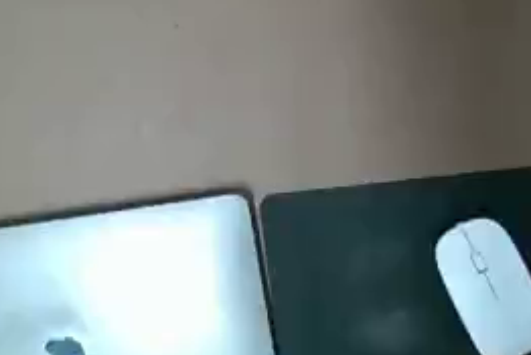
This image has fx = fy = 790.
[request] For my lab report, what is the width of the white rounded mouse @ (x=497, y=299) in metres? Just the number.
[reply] 0.058
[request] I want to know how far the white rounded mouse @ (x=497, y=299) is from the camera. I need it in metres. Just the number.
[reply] 0.560
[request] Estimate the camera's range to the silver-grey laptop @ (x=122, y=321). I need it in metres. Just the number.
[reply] 0.580
